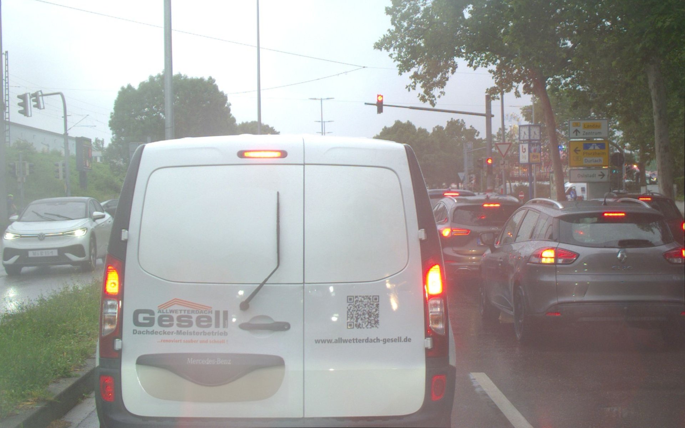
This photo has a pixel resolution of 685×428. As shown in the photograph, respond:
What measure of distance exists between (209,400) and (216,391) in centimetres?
6

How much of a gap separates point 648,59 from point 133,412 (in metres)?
25.5

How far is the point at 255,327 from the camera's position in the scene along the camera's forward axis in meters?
5.59

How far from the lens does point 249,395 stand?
559 cm

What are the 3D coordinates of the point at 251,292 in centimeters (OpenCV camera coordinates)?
(-41, 38, 560)

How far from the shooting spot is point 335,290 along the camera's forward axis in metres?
5.62

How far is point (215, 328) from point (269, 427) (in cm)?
51

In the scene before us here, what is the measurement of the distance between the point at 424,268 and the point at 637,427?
646 centimetres

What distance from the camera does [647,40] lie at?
29.5 meters

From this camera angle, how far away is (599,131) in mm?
43552

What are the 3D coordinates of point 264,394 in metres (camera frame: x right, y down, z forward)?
(-0.34, 0.83, 5.54)

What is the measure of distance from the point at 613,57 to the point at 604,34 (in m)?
0.72

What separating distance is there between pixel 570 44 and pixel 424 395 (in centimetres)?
3382

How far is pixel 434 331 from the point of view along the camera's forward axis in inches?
222

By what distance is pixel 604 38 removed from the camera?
1289 inches

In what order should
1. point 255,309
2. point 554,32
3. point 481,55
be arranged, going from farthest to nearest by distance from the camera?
point 481,55, point 554,32, point 255,309

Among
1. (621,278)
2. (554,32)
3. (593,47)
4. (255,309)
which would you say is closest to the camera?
(255,309)

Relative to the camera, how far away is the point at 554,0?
34866 millimetres

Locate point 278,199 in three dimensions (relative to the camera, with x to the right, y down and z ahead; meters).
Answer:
(-0.29, -0.05, 5.62)

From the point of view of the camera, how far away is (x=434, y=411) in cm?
563

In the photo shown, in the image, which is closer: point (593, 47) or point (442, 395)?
point (442, 395)

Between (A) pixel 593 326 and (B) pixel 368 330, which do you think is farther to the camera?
(A) pixel 593 326

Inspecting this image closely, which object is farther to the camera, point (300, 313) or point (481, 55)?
point (481, 55)
